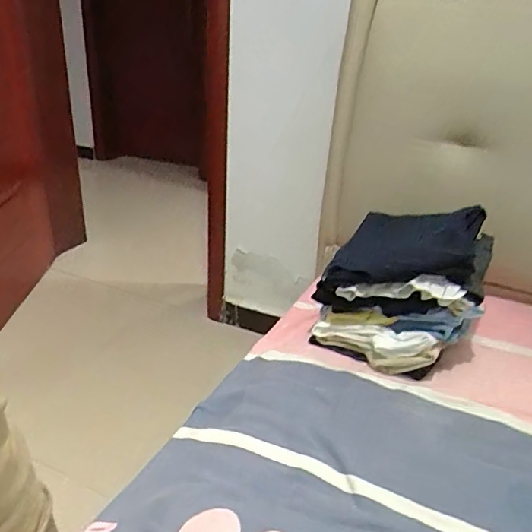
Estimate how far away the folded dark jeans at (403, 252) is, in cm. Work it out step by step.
Endpoints: (328, 262), (474, 256)
Actual size ~ 28.0 cm
Size in the image = sqrt((474 - 328)**2 + (262 - 256)**2) = 146 px
Focal length ~ 520 px
Distance from the camera = focal length * actual size / size in the image = 520 * 28.0 / 146 = 99.7 cm
